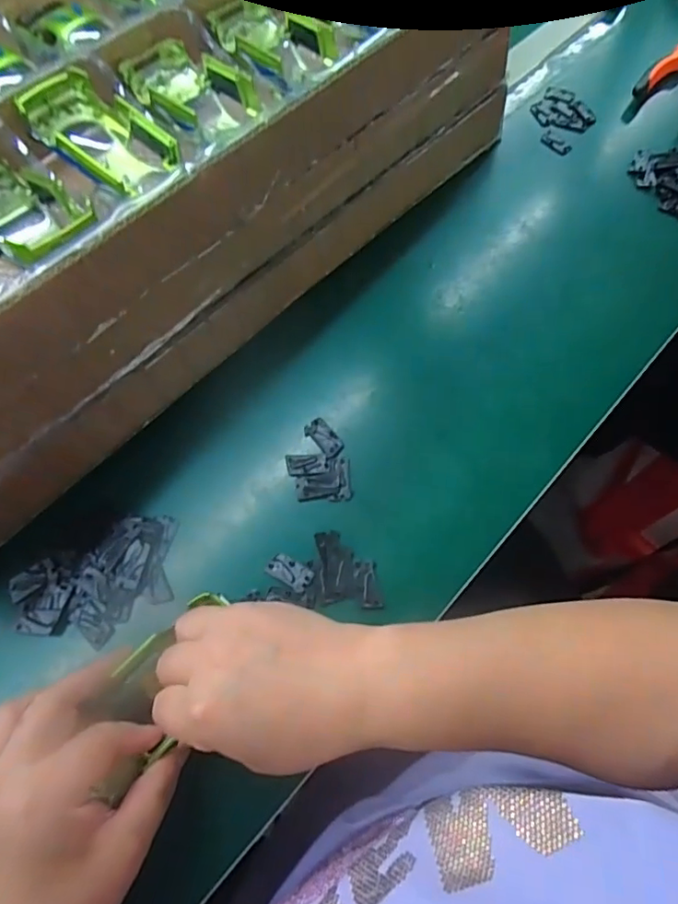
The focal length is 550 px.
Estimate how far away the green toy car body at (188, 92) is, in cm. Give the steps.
Edge pixels: (124, 61), (254, 117)
Real size: about 10.4 cm
Size in the image = sqrt((254 - 124)^2 + (117 - 61)^2) = 142 px
Distance from the camera = focal length * real size / size in the image = 550 * 10.4 / 142 = 40.3 cm
